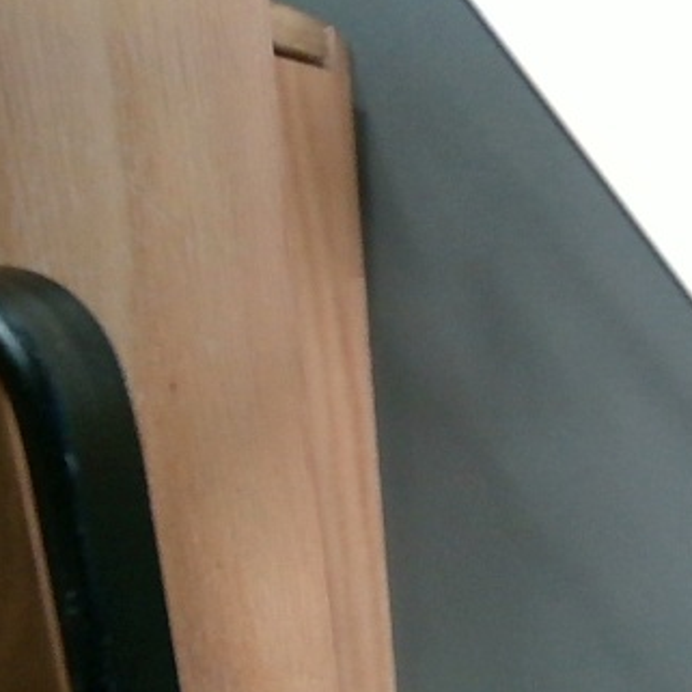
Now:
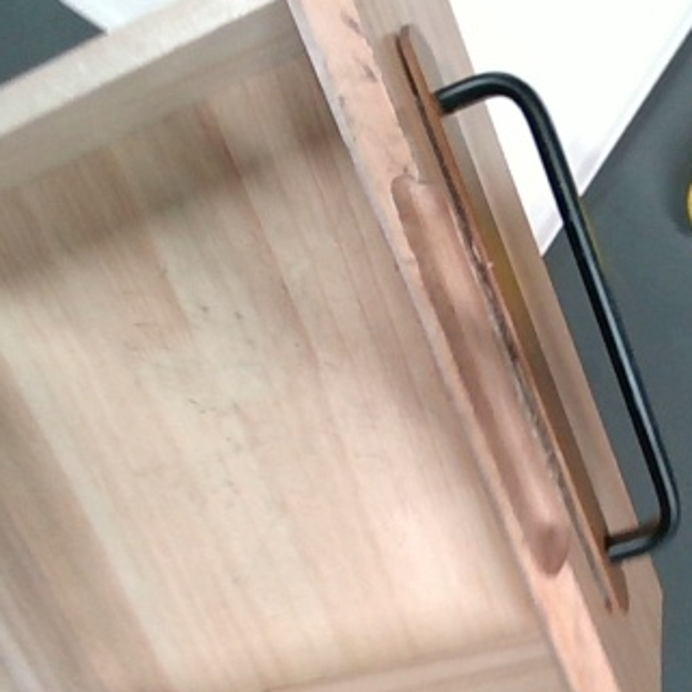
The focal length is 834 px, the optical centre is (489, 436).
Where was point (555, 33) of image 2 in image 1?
out of view
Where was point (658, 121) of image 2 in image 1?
out of view
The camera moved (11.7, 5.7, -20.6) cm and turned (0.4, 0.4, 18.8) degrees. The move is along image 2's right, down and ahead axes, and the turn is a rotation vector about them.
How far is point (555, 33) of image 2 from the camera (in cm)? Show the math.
Match in image 1: out of view, so can't triangulate
Depth: about 47.8 cm
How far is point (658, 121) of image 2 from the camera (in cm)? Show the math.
Match in image 1: out of view, so can't triangulate
Depth: about 48.5 cm
